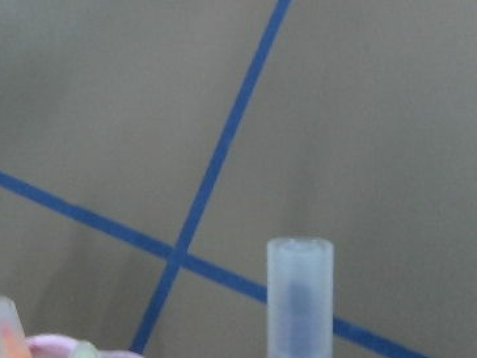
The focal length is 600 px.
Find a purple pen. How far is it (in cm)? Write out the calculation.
Position in the image: (300, 262)
Opposite edges: (267, 333), (332, 333)
Apparent size = 332 − 267 = 65 px
Real size ≈ 1.7 cm
Distance = focal length × real size / apparent size = 600 × 1.7 / 65 = 15.7 cm
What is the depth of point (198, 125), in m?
0.461
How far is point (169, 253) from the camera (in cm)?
42.4
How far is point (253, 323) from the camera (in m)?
0.394
